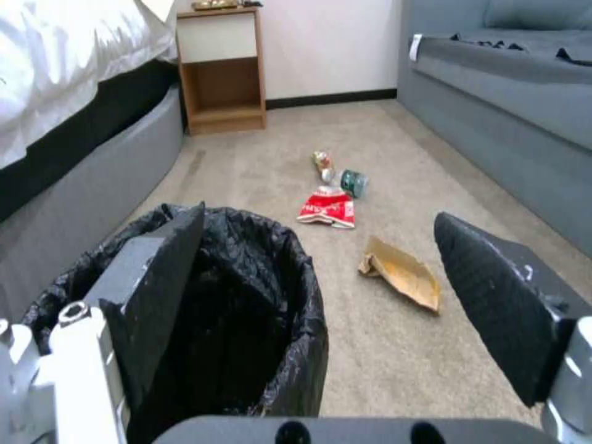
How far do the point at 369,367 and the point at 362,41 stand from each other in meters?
1.605

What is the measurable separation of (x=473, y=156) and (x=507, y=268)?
46.98 inches

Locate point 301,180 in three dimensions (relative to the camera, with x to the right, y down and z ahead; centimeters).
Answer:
(2.0, -11.1, 111.1)

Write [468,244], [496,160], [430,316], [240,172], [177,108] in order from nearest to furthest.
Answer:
[468,244], [430,316], [496,160], [240,172], [177,108]

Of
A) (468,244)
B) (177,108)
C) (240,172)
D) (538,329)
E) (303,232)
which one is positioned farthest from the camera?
(177,108)

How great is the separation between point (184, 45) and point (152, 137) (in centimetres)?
50.6

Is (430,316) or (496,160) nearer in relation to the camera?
(430,316)

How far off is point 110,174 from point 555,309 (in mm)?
1033

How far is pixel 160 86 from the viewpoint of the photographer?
4.444 ft

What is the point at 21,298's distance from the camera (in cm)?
64.5

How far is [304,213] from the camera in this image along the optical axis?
906mm

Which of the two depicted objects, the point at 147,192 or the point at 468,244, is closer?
the point at 468,244

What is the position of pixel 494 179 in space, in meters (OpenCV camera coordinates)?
(0.670, -0.105, 1.007)

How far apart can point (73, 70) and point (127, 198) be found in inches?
14.04

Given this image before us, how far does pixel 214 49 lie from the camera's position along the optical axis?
1430 millimetres

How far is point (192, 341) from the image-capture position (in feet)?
1.307

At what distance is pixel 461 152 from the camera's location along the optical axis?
1193 millimetres

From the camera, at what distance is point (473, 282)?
0.361ft

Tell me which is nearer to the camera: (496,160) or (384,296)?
(384,296)

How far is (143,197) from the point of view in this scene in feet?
3.452

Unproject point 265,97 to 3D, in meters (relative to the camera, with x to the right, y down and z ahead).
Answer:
(-0.177, -0.544, 1.759)

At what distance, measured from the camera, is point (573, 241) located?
29.04 inches

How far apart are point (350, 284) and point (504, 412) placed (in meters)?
0.325
